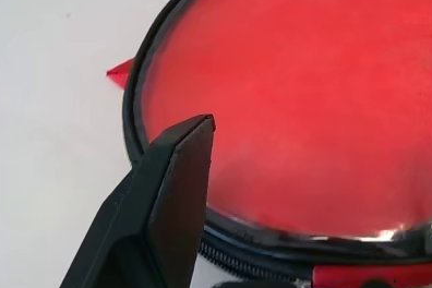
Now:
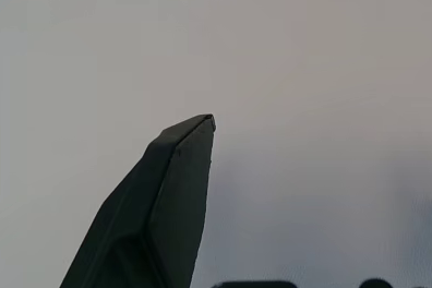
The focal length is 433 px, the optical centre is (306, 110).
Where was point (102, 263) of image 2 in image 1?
on the gripper
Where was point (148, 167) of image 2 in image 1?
on the gripper
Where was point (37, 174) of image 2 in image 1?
out of view
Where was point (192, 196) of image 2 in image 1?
on the gripper
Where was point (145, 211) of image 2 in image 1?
on the gripper
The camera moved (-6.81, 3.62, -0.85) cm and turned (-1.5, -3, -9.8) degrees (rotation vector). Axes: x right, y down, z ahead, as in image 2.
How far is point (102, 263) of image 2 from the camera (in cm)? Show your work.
Match in image 1: it moves with the camera, so can't triangulate
Estimated depth ≈ 7.0 cm
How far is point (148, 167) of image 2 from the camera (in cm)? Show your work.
Match in image 1: it moves with the camera, so can't triangulate
Estimated depth ≈ 9.1 cm
